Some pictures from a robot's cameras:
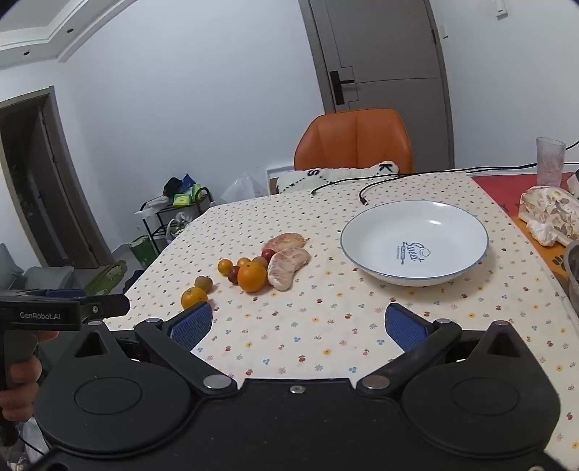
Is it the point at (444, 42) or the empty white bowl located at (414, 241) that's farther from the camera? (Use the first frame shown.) point at (444, 42)
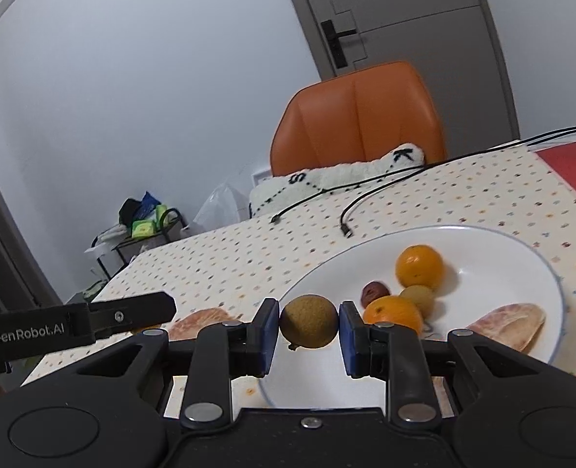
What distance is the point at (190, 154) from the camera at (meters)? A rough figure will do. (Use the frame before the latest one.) 1.96
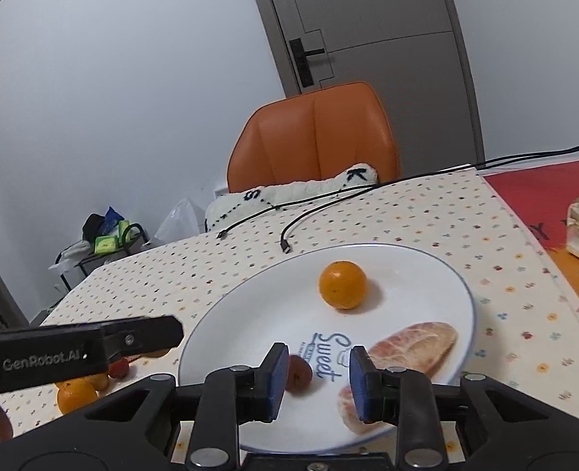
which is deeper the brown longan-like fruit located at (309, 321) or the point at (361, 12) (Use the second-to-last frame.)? point at (361, 12)
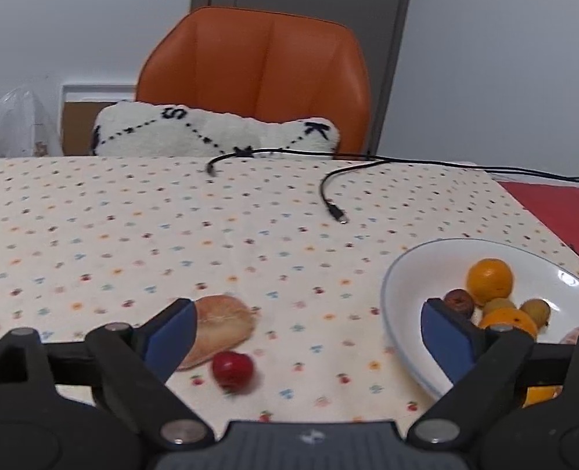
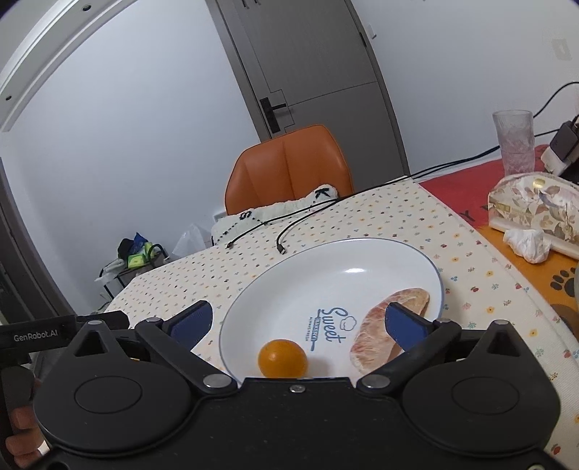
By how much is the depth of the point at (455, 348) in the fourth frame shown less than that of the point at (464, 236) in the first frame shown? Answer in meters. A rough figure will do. 0.22
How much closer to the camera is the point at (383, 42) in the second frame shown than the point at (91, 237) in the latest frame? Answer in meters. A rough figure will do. 0.40
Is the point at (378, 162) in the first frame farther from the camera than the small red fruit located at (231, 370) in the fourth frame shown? yes
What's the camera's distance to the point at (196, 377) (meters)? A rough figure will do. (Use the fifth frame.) 0.06
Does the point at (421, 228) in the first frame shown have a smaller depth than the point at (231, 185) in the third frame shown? yes
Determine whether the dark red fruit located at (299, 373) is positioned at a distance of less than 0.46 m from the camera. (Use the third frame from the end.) yes
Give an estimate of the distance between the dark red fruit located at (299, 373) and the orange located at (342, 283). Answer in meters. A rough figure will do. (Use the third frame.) 0.08
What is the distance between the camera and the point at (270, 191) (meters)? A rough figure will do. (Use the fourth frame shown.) 0.46
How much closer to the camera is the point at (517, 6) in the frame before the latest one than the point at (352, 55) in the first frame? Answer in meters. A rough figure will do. 0.42
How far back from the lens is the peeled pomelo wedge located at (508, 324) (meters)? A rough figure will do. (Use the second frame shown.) 0.18
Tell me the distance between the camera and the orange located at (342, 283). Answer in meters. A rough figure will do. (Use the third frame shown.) 0.28
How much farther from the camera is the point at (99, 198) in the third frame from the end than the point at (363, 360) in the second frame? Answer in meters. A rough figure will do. 1.88
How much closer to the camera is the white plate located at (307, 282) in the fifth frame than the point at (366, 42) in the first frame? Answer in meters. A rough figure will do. 1.06
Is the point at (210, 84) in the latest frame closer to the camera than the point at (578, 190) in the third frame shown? no
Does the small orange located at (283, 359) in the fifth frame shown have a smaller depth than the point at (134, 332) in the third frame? no
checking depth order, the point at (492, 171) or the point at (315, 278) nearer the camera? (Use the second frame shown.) point at (315, 278)
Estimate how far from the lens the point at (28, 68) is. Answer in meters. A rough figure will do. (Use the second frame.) 1.81
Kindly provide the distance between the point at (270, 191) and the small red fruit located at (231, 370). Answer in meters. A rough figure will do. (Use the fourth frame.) 0.26
